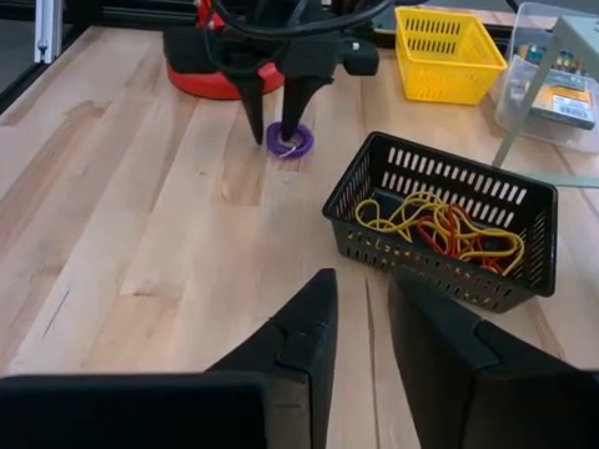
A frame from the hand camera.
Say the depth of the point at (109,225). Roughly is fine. ~13in
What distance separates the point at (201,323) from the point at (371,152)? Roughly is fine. ~7in
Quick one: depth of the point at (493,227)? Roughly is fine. ~13in
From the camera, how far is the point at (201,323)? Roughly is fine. ~11in
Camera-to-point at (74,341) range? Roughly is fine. ~11in
